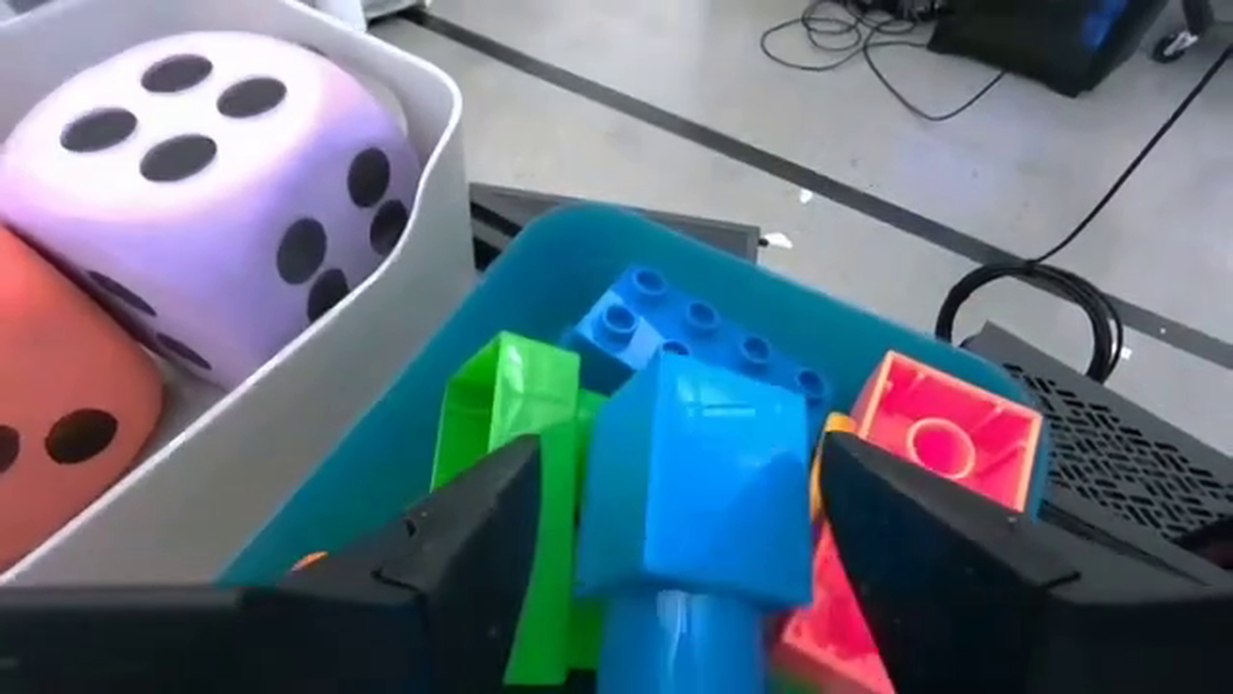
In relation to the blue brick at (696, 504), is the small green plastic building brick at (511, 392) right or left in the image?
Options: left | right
left
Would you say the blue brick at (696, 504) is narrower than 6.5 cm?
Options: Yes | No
Yes
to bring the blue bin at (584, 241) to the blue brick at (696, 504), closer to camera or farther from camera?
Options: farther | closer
closer
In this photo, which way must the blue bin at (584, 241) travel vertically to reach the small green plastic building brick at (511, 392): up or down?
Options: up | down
down
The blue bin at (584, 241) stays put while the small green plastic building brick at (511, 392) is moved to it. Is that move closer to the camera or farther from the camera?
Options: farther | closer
farther
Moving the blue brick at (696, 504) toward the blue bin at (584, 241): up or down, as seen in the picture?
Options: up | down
up
